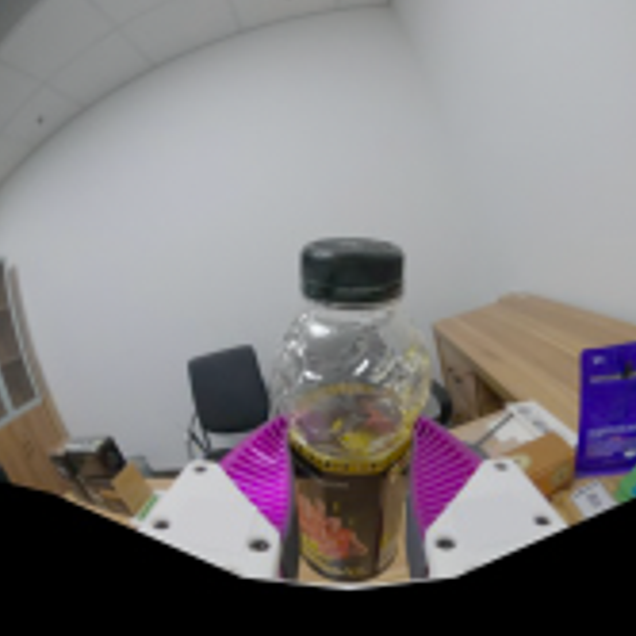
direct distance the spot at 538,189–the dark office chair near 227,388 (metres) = 1.55
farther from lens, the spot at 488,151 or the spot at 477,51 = spot at 488,151
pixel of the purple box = 614,404
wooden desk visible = Yep.
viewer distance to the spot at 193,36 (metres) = 1.31
